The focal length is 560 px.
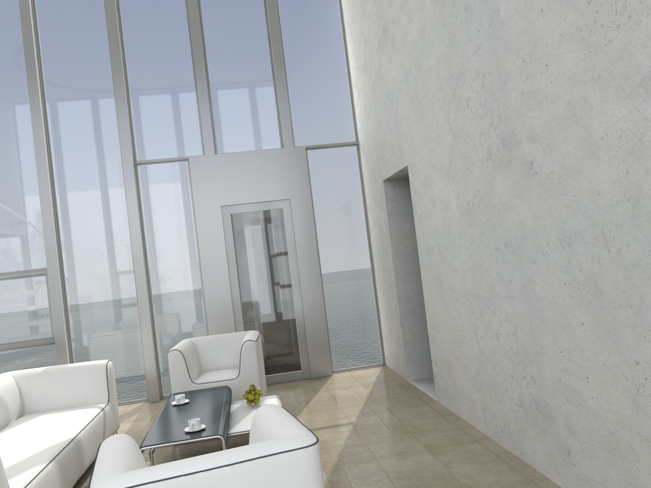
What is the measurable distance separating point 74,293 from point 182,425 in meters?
3.29

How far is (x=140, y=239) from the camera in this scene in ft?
20.7

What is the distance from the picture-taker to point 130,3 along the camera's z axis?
21.4 feet

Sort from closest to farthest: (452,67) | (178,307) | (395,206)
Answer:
(452,67) < (395,206) < (178,307)

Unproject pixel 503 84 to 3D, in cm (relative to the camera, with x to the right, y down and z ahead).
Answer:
(99, -88, 313)

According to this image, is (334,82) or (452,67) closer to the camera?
(452,67)

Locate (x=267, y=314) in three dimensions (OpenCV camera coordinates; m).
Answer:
(-0.67, 0.82, 6.52)

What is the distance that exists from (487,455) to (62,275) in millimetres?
4893

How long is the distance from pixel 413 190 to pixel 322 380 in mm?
2600

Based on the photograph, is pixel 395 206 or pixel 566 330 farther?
pixel 395 206

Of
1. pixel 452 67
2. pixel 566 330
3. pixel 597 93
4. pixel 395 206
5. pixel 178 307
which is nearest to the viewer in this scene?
pixel 597 93

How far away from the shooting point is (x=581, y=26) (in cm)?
241

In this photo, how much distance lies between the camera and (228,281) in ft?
21.1

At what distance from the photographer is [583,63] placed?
7.94ft

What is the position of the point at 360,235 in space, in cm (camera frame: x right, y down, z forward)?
(43, -10, 680)

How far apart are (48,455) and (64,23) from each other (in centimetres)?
500

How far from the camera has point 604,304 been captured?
97.3 inches

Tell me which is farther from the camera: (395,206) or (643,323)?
(395,206)

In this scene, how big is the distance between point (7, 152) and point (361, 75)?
403 cm

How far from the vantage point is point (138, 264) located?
20.7 ft

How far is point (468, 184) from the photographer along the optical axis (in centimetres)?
375

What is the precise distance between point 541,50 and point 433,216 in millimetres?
1930

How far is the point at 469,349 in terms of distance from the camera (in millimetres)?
4073
